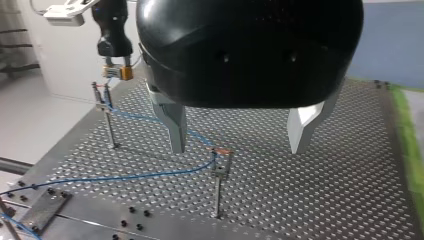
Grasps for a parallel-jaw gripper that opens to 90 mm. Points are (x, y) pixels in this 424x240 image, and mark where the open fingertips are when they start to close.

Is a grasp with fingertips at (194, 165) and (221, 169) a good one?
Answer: No

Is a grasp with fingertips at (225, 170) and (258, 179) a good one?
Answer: No

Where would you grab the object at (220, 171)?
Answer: [[205, 160], [238, 162]]

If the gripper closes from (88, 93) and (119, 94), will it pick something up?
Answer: Yes

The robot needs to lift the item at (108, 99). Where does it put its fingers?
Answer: [[89, 97], [115, 93]]

